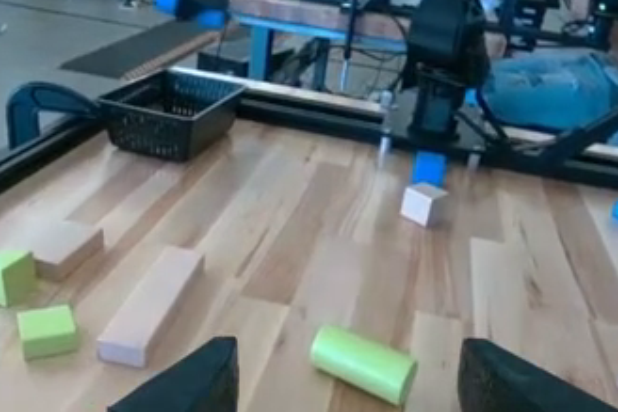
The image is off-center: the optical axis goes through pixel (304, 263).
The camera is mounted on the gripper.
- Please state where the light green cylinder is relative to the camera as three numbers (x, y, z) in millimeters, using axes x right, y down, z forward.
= (29, 57, 370)
